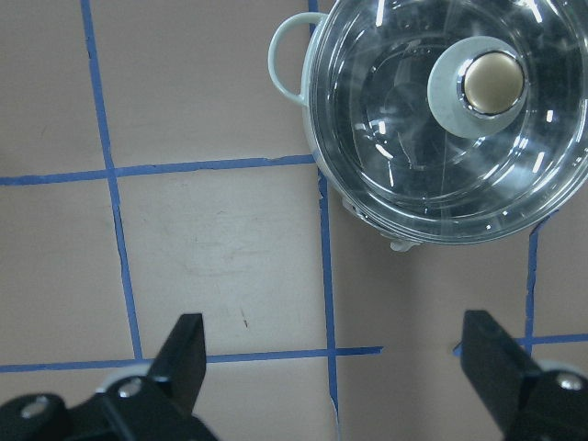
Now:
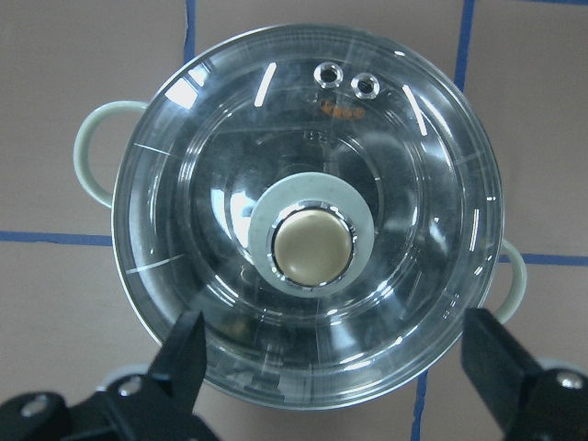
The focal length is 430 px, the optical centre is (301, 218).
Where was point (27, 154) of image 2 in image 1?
[185, 96]
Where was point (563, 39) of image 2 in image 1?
out of view
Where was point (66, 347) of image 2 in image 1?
[224, 259]
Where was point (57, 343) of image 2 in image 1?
[216, 256]
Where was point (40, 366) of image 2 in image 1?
[203, 277]
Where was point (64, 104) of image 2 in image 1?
[214, 50]
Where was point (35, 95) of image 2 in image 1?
[190, 45]
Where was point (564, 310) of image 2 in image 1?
out of view
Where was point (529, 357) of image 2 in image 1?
on the gripper
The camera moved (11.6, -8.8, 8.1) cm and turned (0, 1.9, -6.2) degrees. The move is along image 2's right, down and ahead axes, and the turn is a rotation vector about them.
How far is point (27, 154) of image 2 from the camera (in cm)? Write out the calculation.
In image 1: (185, 96)
Lens distortion: small
With the camera's turn undone = (185, 96) rotated by (0, -1.9, 6.2) degrees = (184, 82)
Disparity in x = 184 - 27 = 157 px
Pixels from centre = 184 - 301 = -117 px
Depth = (focal length * move right - pixels from centre * move ahead) / disparity = (430 * 11.6 - (-117) * 8.1) / 157 = (4988 - (-947.7)) / 157 = 5935.7 / 157 = 37.8 cm
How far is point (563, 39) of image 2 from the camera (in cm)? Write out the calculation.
In image 1: out of view, so can't triangulate
Depth by eye: about 36.0 cm
